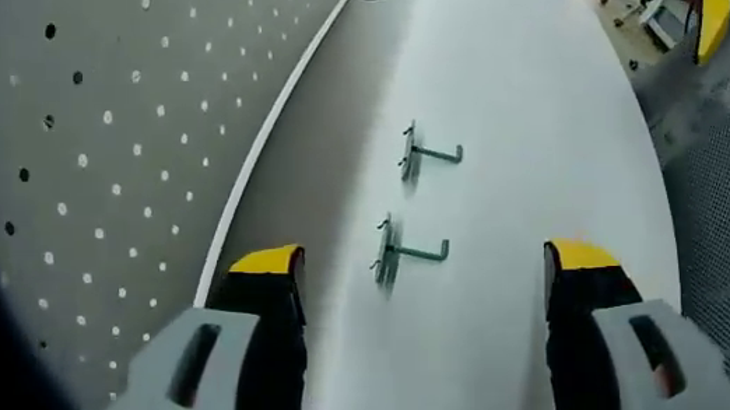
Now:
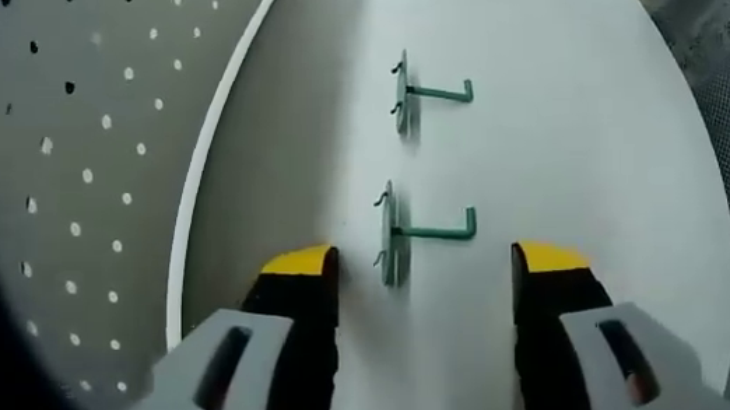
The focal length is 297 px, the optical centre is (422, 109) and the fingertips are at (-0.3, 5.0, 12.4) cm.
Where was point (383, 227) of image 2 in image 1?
[381, 244]
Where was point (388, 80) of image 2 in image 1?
[399, 139]
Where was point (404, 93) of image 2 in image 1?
[410, 151]
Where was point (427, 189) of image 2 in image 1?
[417, 223]
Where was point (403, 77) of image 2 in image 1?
[410, 139]
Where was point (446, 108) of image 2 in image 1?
[441, 166]
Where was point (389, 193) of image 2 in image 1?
[388, 221]
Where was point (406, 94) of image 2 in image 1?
[411, 152]
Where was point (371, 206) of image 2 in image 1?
[375, 228]
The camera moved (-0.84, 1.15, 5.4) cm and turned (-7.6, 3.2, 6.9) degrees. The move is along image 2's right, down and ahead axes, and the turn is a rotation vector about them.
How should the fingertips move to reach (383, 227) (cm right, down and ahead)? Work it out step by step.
Same point in image 1: (381, 244)
Lens distortion: too large to triangulate
Depth ≈ 12.2 cm
Right of the camera ≈ -1.7 cm
Down from the camera ≈ 5.1 cm
Offset = (right, down, depth) - fingertips = (-1.7, 5.1, 12.2) - (-0.3, 5.0, 12.4) = (-1.4, 0.1, -0.2) cm
Between the fingers? yes
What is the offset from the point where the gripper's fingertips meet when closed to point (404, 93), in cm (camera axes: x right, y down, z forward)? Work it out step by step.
Same point in image 1: (410, 151)
Lens distortion: small
Without the rotation = (410, 151) rotated by (7.6, -3.2, -6.9) degrees = (396, 114)
Shift in y = 114 - 93 = 21 px
Pixels from centre = 114 - 109 = 5 px
Depth = (focal length * move down - pixels from centre * move ahead) / shift = (297 * 1.15 - 5 * 5.4) / 21 = (341.55 - 27) / 21 = 314.55 / 21 = 15.0 cm
Right of the camera = (x - centre x) * depth / focal length = (404 - 422) * 15.0 / 297 = -0.9 cm
Down from the camera = (y - centre y) * depth / focal length = (93 - 109) * 15.0 / 297 = -0.8 cm
Offset = (right, down, depth) - fingertips = (-0.9, -0.8, 15.0) - (-0.3, 5.0, 12.4) = (-0.6, -5.8, 2.6) cm
Between the fingers? no
